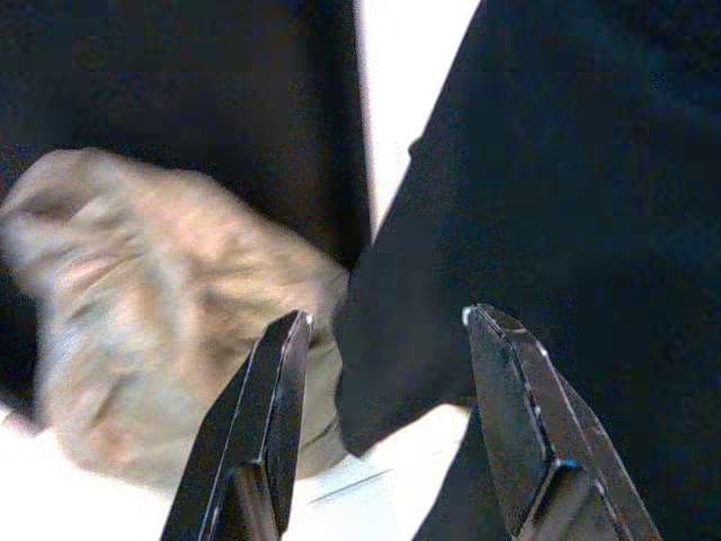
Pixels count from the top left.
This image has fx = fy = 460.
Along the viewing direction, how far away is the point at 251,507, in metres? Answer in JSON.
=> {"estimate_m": 0.069}
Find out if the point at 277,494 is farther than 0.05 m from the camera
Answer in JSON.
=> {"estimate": true}
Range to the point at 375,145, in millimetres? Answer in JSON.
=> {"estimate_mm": 790}
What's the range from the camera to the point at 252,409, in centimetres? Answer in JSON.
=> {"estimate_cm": 7.6}
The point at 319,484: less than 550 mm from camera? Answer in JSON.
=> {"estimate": false}
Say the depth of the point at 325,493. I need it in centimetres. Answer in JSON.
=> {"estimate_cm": 80.5}
